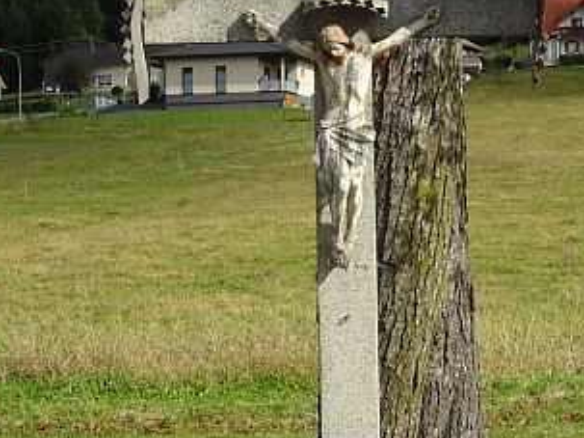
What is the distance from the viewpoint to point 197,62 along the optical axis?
7106 centimetres

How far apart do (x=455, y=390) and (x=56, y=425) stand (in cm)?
487

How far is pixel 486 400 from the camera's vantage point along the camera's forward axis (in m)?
12.4

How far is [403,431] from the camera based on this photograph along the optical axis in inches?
315

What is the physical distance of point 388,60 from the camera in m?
8.31

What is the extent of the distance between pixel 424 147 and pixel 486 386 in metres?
5.31

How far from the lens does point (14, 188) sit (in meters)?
42.6

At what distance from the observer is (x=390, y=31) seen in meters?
6.79

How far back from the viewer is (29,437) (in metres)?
11.3

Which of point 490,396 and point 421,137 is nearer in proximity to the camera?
point 421,137

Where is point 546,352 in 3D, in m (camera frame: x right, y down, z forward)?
(2.79, 1.46, 14.06)

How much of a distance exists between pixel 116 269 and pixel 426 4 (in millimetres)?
19274

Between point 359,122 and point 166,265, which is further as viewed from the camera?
point 166,265

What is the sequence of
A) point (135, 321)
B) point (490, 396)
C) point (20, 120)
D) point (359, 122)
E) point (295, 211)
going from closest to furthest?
point (359, 122) < point (490, 396) < point (135, 321) < point (295, 211) < point (20, 120)

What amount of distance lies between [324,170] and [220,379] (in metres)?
7.42

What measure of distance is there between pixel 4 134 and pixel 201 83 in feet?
40.5

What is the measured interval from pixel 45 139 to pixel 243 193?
78.7 ft

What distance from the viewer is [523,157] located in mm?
40822

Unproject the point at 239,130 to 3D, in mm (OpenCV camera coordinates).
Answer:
(-2263, -3880, 56592)

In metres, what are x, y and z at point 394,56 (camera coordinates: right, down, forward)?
(0.66, -1.05, 8.29)

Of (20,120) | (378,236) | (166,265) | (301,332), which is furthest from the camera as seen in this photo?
(20,120)

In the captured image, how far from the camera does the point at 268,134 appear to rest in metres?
54.6
